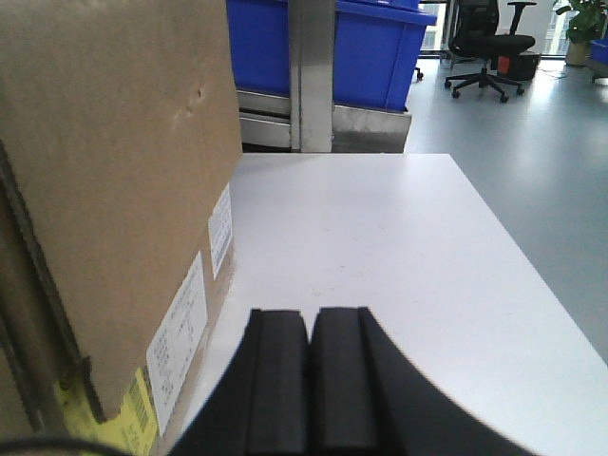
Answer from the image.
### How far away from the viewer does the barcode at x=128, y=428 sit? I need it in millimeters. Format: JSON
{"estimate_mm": 210}

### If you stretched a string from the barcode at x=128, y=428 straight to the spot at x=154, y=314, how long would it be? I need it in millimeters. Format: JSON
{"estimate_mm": 51}

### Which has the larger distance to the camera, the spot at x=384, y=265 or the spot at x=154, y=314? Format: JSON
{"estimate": "spot at x=384, y=265"}

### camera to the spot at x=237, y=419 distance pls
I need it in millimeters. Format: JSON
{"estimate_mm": 73}

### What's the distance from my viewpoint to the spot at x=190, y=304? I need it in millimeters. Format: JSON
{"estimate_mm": 291}

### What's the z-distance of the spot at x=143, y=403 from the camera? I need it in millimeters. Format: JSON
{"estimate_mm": 226}

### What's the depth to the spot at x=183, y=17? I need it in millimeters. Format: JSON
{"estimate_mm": 247}

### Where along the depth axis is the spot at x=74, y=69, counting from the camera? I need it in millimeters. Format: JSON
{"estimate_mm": 145}

